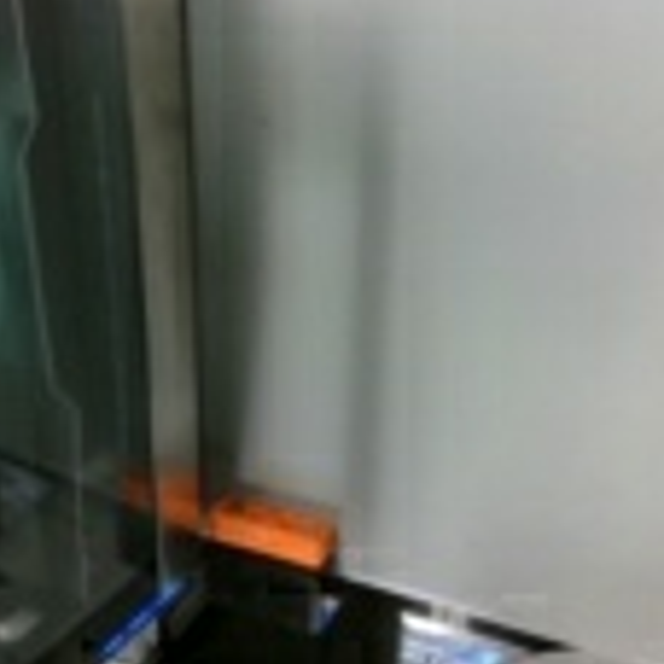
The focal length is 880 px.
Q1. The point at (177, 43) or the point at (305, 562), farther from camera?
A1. the point at (305, 562)

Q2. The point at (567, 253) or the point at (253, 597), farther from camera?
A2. the point at (253, 597)

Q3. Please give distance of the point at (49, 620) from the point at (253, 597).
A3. 9.4 cm

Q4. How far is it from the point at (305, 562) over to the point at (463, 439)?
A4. 9.0 cm

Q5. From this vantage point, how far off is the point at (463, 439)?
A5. 35.1 cm

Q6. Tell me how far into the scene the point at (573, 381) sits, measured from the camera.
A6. 32.7 cm

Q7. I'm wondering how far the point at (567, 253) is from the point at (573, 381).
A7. 4.9 cm

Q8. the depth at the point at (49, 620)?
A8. 32.9 cm

